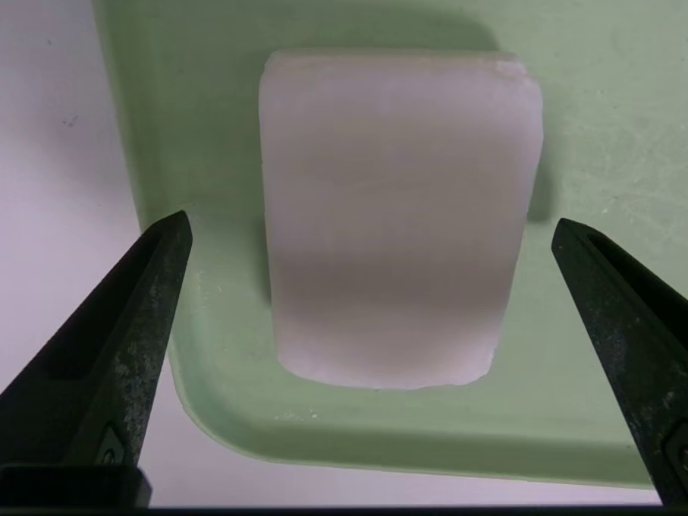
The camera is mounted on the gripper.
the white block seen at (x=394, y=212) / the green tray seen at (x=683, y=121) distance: 3 in
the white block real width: 2 in
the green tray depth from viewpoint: 5 in
